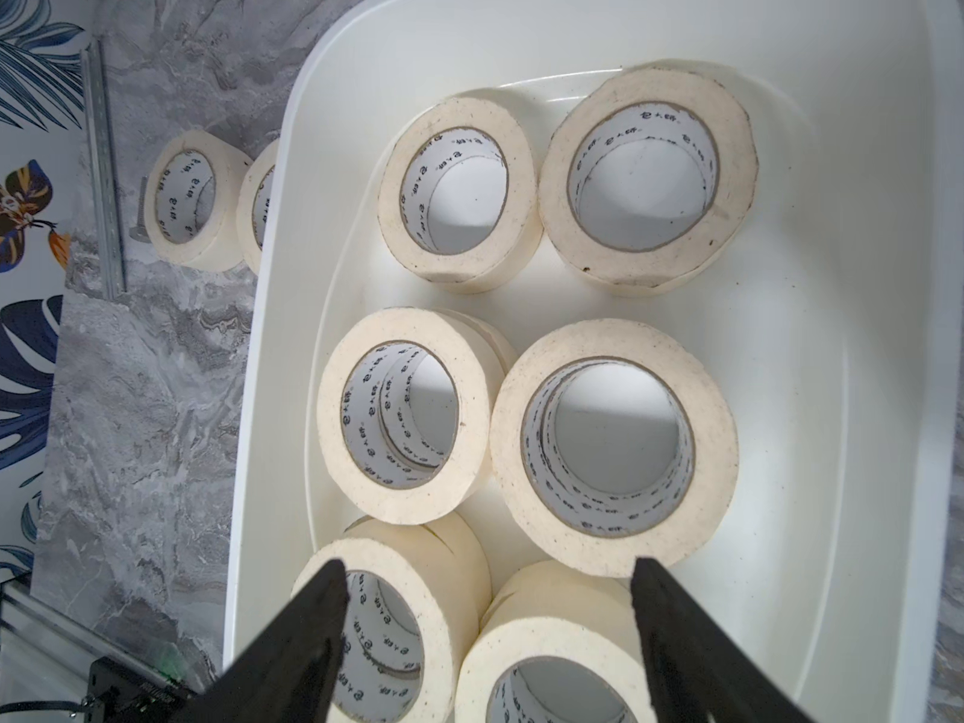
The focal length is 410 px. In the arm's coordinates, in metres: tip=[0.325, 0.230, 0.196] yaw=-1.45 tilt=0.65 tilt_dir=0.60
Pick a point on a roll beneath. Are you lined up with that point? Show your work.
Roll beneath: at (594, 528)
Going straight down, the gripper lands at: (586, 465)
Gap right in the image: about 0.012 m
Gap up in the image: about -0.019 m
Image right, in the arm's axes = (cos(yaw), sin(yaw)) = (cos(-1.45), sin(-1.45)) = (0.121, -0.993)
Image up, in the arm's axes = (-sin(yaw), cos(yaw)) = (0.993, 0.121)
Move = gap right * image right + gap up * image up = 0.012 * (0.121, -0.993) + (-0.019) * (0.993, 0.121) = (-0.017, -0.014) m
Goal = tip + move = (0.325, 0.230) + (-0.017, -0.014) = (0.308, 0.216) m
Length of the move = sqrt((-0.017)^2 + (-0.014)^2) = 0.022 m
Lined up (within 0.02 m)? 0.022 >= 0.02, so no
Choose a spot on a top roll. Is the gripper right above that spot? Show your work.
Top roll: at (466, 129)
Going straight down, the gripper lands at: (586, 465)
Gap right in the image: about -0.071 m
Gap up in the image: about 0.209 m
Image right, in the arm's axes = (cos(yaw), sin(yaw)) = (cos(-1.45), sin(-1.45)) = (0.121, -0.993)
Image up, in the arm's axes = (-sin(yaw), cos(yaw)) = (0.993, 0.121)
Move = gap right * image right + gap up * image up = -0.071 * (0.121, -0.993) + 0.209 * (0.993, 0.121) = (0.199, 0.096) m
Goal = tip + move = (0.325, 0.230) + (0.199, 0.096) = (0.524, 0.326) m
Length of the move = sqrt(0.199^2 + 0.096^2) = 0.221 m
Lined up (within 0.02 m)? 0.221 >= 0.02, so no
